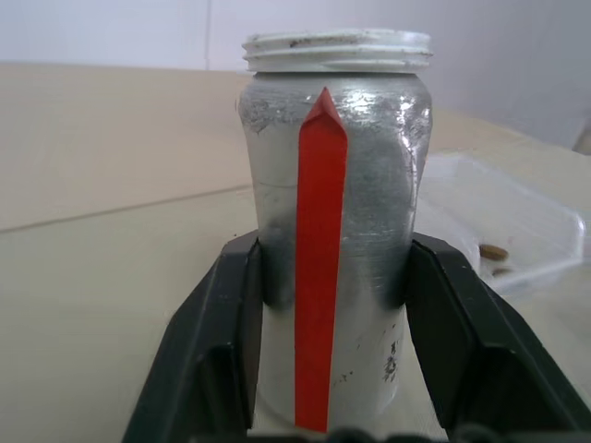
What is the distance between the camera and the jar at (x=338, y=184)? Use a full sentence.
In this image, the depth of the jar at (x=338, y=184) is roughly 72 millimetres.
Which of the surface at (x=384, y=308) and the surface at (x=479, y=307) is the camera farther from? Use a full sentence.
Given the surface at (x=384, y=308) and the surface at (x=479, y=307), the farther one from the lens is the surface at (x=384, y=308).
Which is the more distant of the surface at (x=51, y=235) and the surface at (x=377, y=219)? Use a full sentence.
Of the two, the surface at (x=51, y=235) and the surface at (x=377, y=219), the farther is the surface at (x=51, y=235).
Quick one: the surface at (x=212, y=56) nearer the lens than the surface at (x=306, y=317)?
no
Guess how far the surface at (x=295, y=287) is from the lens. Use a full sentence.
The estimated depth of the surface at (x=295, y=287) from the camera is 82 millimetres.
